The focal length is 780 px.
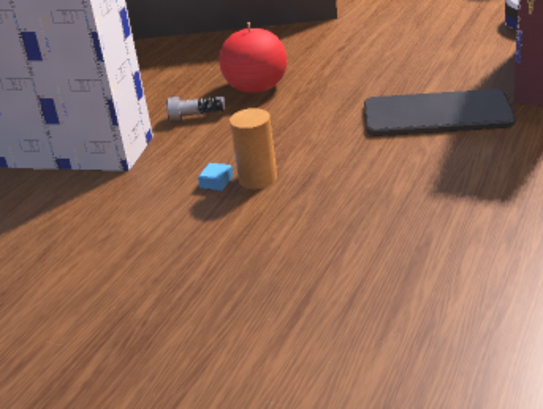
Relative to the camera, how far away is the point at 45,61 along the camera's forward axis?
0.68 metres

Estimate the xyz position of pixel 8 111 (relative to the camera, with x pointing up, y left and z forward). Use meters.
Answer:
(0.083, 0.228, 0.717)

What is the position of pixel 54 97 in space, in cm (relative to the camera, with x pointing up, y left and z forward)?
(9.3, 18.5, 69.8)

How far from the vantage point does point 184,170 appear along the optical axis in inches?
28.26

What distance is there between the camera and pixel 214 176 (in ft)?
2.23

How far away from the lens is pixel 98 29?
65.2 cm

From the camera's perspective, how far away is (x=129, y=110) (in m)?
0.72

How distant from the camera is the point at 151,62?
0.92m

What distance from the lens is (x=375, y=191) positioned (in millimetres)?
656

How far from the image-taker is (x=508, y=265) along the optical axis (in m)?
0.56

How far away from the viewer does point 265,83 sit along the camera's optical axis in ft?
2.63
